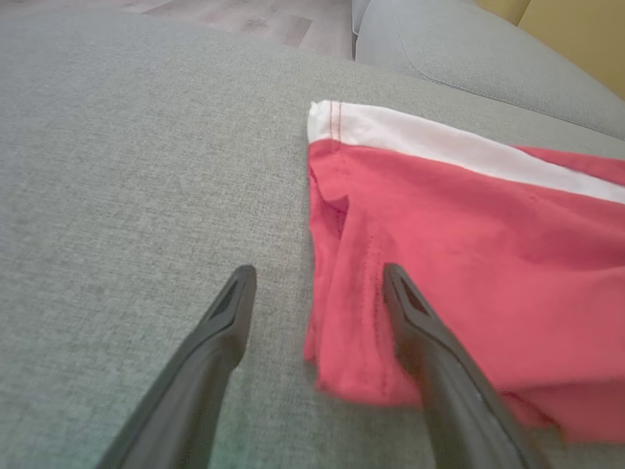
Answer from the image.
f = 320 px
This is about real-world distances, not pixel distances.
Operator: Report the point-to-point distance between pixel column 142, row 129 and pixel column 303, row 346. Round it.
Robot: It comes to 13 cm.
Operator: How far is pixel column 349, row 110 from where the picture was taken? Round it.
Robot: About 17 cm from the camera.
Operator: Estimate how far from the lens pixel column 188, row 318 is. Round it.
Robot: Its depth is about 10 cm.
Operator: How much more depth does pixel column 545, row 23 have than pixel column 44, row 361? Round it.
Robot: I'd say 102 cm.
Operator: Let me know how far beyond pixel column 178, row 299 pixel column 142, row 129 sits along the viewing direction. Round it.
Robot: The gap is 6 cm.
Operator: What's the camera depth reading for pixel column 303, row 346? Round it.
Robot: Pixel column 303, row 346 sits about 10 cm away.
